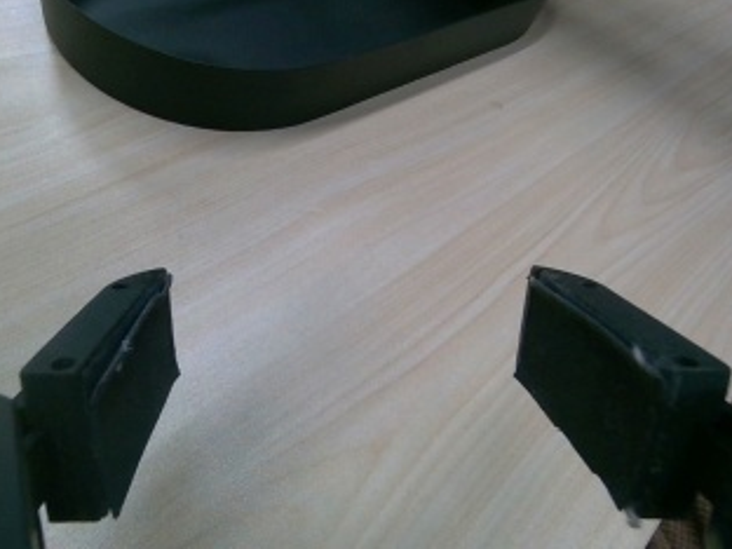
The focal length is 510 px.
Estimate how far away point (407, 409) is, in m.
0.155
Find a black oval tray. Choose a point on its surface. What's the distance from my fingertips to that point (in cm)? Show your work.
Where the fingertips would meet: at (341, 301), depth ≈ 11.4 cm
Black oval tray: at (278, 76), depth ≈ 18.3 cm
Ahead = object depth − fingertip depth = 18.3 − 11.4 = 6.9 cm
Right of the fingertips ≈ -1.7 cm
Down from the fingertips ≈ -7.6 cm
Distance = √(ahead² + right² + down²) = √(6.9² + (-1.7)² + (-7.6)²) = 10.4 cm
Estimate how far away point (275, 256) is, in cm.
17.4
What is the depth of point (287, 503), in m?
0.134
